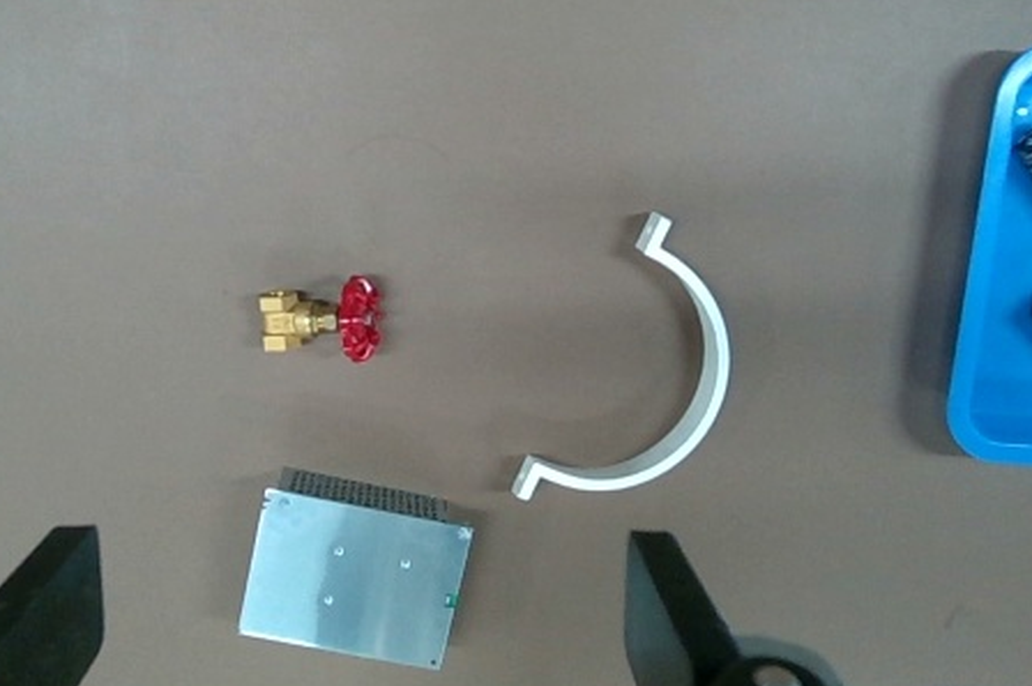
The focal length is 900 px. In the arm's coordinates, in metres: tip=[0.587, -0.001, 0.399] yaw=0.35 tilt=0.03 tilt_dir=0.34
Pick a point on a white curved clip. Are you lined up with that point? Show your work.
White curved clip: at (696, 422)
Where the gripper would land: (385, 284)
Gap right in the image ≈ 0.194 m
Gap up in the image ≈ -0.090 m
Image right, in the arm's axes = (cos(yaw), sin(yaw)) = (cos(0.35), sin(0.35)) = (0.939, 0.343)
Image up, in the arm's axes = (-sin(yaw), cos(yaw)) = (-0.343, 0.939)
Move = gap right × image right + gap up × image up = 0.194 × (0.939, 0.343) + (-0.090) × (-0.343, 0.939) = (0.213, -0.018) m
Goal = tip + move = (0.587, -0.001) + (0.213, -0.018) = (0.800, -0.019) m
Distance to move = √(0.213² + (-0.018)²) = 0.214 m
Lined up (within 0.02 m)? 0.214 ≥ 0.02, so no
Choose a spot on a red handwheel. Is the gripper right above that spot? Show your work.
Red handwheel: at (358, 314)
Where the gripper would land: (385, 284)
Gap right in the image ≈ -0.016 m
Gap up in the image ≈ -0.012 m
Image right, in the arm's axes = (cos(yaw), sin(yaw)) = (cos(0.35), sin(0.35)) = (0.939, 0.343)
Image up, in the arm's axes = (-sin(yaw), cos(yaw)) = (-0.343, 0.939)
Move = gap right × image right + gap up × image up = -0.016 × (0.939, 0.343) + (-0.012) × (-0.343, 0.939) = (-0.011, -0.017) m
Goal = tip + move = (0.587, -0.001) + (-0.011, -0.017) = (0.576, -0.018) m
Distance to move = √((-0.011)² + (-0.017)²) = 0.02025 m
Lined up (within 0.02 m)? 0.02025 ≥ 0.02, so no
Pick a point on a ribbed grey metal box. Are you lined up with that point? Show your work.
Ribbed grey metal box: at (358, 560)
Where the gripper would land: (385, 284)
Gap right in the image ≈ -0.021 m
Gap up in the image ≈ -0.167 m
Image right, in the arm's axes = (cos(yaw), sin(yaw)) = (cos(0.35), sin(0.35)) = (0.939, 0.343)
Image up, in the arm's axes = (-sin(yaw), cos(yaw)) = (-0.343, 0.939)
Move = gap right × image right + gap up × image up = -0.021 × (0.939, 0.343) + (-0.167) × (-0.343, 0.939) = (0.038, -0.164) m
Goal = tip + move = (0.587, -0.001) + (0.038, -0.164) = (0.625, -0.165) m
Distance to move = √(0.038² + (-0.164)²) = 0.168 m
Lined up (within 0.02 m)? 0.168 ≥ 0.02, so no
